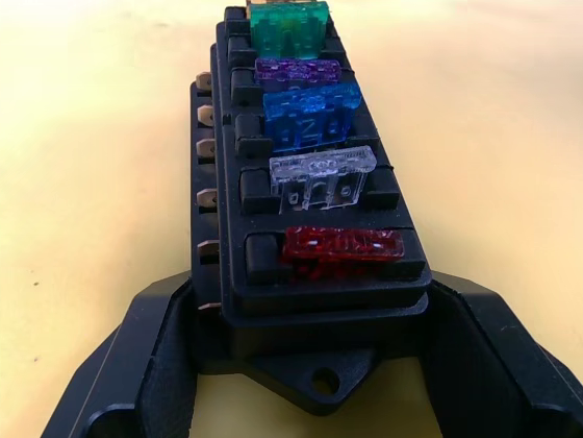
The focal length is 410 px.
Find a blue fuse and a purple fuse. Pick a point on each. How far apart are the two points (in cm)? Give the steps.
Blue fuse: at (307, 117), depth ≈ 9.2 cm
Purple fuse: at (278, 75), depth ≈ 10.6 cm
Offset in the image plane ≈ 1.6 cm
Depth offset = 10.6 − 9.2 = 1.4 cm
Total distance = √(offset in the image plane² + depth offset²) = √(1.6² + 1.4²) = 2.1 cm
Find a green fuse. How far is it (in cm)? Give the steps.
Position in the image: (286, 30)
Opposite edges: (251, 32), (325, 29)
Size in the image = √((325 − 251)² + (32 − 29)²) = 74 px
Actual size ≈ 2.2 cm
Depth = focal length × actual size ÷ size in the image = 410 × 2.2 ÷ 74 = 12.2 cm
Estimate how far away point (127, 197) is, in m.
0.12
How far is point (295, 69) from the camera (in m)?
0.11
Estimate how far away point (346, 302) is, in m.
0.08
